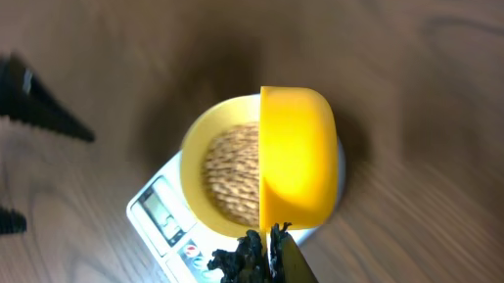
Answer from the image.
Determine the physical width of the bright yellow scoop at (297, 130). Use inches. Answer: About 1.2 inches, judging by the image.
Looking at this picture, how long is the bright yellow scoop at (297, 130) in inches? Answer: Maybe 2.3 inches.
